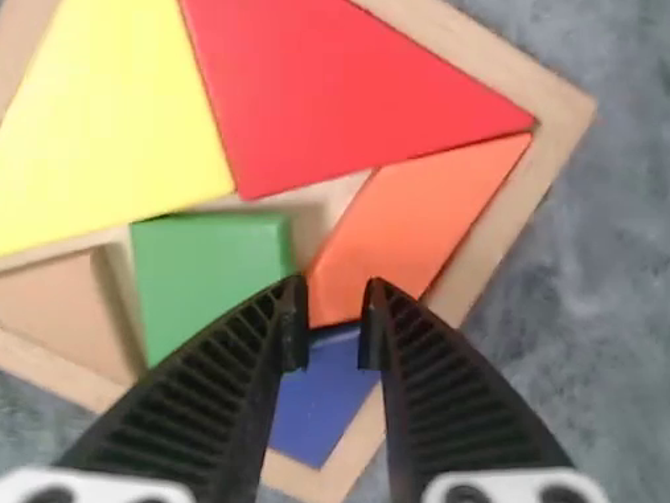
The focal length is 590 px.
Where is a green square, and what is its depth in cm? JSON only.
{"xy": [200, 273], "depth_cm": 13.4}
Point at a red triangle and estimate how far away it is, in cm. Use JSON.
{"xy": [319, 69], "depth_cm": 12.9}
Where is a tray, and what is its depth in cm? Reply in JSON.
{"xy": [541, 167], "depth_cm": 14.0}
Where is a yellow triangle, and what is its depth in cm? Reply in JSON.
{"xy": [107, 137], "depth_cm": 13.1}
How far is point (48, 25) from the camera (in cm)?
12.9
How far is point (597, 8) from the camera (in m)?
0.142
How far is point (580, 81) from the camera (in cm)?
14.5
